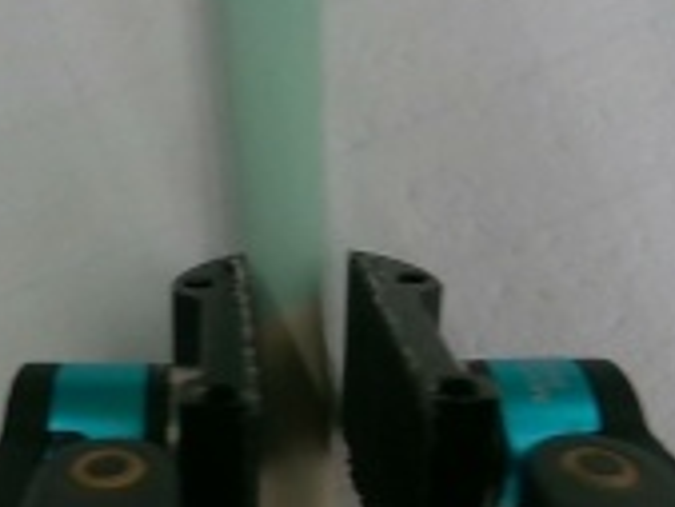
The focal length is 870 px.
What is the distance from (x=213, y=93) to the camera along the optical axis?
0.376ft

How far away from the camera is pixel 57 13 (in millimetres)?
114

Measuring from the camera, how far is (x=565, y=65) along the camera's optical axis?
12.2 cm

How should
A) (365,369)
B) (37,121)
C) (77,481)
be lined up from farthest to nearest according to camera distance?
1. (37,121)
2. (365,369)
3. (77,481)

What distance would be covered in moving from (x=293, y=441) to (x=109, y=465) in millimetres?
33

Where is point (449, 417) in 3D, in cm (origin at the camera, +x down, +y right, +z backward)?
(1.3, 0.9, -7.3)

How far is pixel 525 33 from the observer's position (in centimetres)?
12.2

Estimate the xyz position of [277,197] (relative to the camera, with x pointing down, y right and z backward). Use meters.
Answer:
(-0.007, -0.008, -0.113)

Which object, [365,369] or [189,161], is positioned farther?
[189,161]

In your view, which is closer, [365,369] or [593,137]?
[365,369]

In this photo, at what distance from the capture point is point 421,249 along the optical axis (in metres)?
0.115

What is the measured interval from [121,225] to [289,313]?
0.028 metres

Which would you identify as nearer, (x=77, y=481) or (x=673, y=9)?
(x=77, y=481)

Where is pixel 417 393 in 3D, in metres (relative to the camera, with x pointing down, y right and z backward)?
(0.012, 0.006, -0.074)

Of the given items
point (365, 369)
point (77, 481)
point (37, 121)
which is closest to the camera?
point (77, 481)

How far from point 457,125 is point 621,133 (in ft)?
0.071

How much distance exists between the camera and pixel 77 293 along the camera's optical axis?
0.353 ft

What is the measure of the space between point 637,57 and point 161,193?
2.58 inches

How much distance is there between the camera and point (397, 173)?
0.116 metres

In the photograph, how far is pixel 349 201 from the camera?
0.115 meters

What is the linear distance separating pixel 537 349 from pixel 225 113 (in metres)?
0.050

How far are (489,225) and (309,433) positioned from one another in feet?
0.128

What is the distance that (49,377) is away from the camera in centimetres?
7.4
